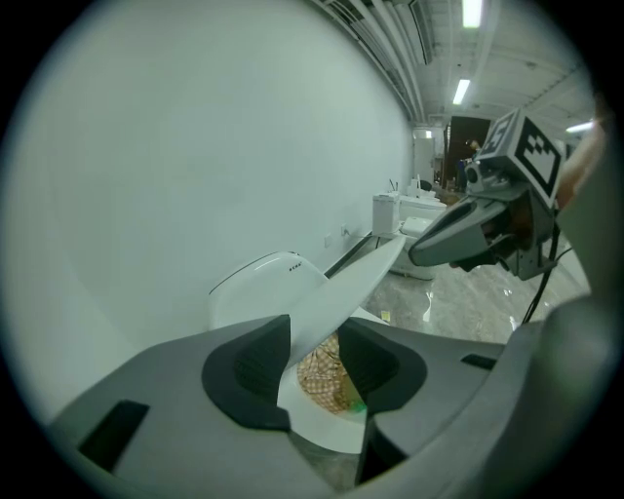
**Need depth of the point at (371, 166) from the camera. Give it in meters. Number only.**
1.401

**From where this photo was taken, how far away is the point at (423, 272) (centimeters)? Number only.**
100.0

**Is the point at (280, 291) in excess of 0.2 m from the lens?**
Yep

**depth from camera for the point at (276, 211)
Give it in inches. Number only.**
27.5

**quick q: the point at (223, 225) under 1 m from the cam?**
Yep

